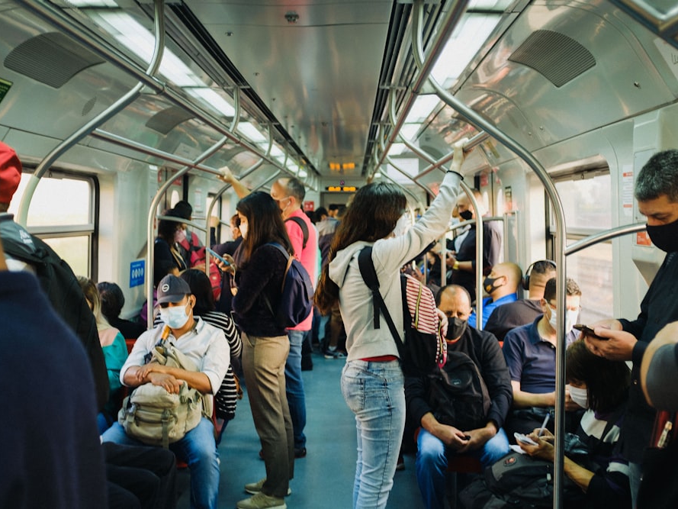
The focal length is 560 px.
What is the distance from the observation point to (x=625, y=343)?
1.61m

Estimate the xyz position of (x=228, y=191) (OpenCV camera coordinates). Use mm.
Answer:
(-2100, -1188, 10609)

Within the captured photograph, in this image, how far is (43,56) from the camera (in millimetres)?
3424

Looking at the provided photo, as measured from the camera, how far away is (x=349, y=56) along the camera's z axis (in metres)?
3.91

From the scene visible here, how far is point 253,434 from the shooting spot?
450 cm

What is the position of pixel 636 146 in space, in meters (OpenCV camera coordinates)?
(1.68, -0.61, 3.14)

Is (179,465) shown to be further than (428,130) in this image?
No

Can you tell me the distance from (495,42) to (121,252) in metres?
4.19

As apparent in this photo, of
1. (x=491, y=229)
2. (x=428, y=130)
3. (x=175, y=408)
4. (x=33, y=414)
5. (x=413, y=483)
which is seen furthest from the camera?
(x=428, y=130)

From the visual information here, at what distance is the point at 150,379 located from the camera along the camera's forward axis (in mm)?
2878

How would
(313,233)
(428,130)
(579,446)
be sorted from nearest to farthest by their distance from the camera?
(579,446) < (313,233) < (428,130)

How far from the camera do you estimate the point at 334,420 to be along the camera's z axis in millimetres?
4832

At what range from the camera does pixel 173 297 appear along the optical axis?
10.3 ft

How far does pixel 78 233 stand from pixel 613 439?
4.80m

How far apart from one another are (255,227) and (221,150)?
224 inches

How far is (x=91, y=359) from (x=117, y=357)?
69.1 inches

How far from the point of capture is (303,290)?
3173 mm

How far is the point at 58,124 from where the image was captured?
4112 mm

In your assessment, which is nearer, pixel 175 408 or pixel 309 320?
pixel 175 408

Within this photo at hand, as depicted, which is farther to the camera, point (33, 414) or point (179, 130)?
point (179, 130)

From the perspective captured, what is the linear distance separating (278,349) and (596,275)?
2953 millimetres

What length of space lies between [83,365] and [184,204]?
4983 mm

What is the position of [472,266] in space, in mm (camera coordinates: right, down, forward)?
(1395, 127, 5831)
